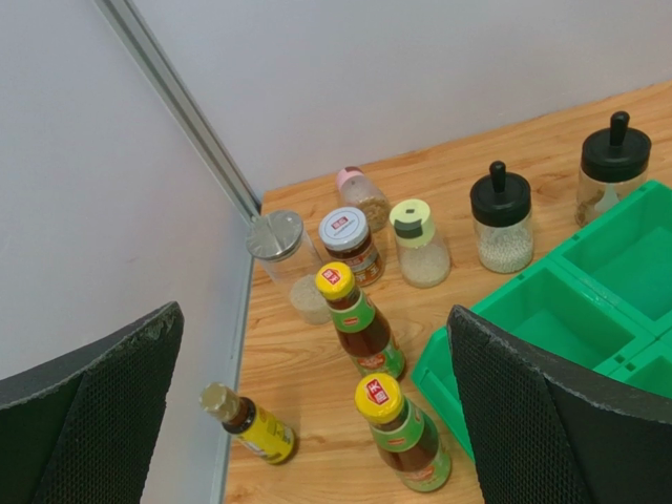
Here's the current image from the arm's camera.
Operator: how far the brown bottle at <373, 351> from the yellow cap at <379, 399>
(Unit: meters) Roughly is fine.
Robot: I'd say 0.14 m.
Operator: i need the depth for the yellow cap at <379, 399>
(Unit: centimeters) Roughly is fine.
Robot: Somewhere near 31 cm.
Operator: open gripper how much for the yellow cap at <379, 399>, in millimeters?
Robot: I'd say 32 mm.
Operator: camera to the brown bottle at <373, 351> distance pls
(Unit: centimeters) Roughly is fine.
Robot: Somewhere near 44 cm.
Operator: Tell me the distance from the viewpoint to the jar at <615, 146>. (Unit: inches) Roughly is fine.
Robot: 18 in or so.
